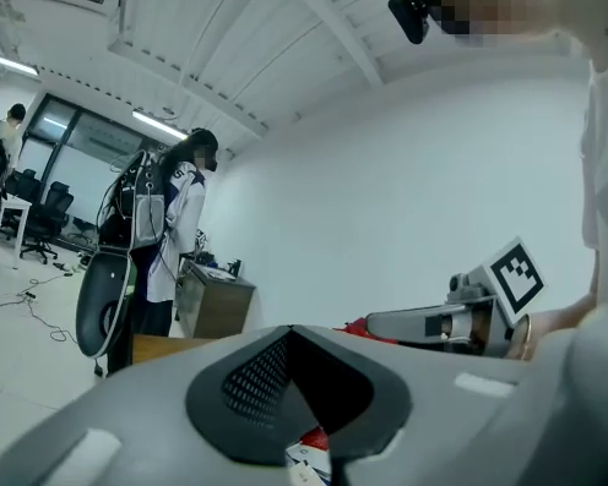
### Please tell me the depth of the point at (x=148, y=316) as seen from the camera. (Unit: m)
Maybe 0.624 metres.

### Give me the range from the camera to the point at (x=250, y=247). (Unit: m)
It's 1.866 metres away.

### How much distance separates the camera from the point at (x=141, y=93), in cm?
Estimated at 173.4 centimetres.

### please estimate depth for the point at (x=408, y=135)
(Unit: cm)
Close to 108.6 centimetres.

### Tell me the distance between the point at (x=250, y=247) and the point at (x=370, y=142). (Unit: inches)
About 57.7 inches.

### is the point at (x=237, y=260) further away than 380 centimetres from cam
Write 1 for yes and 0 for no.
0

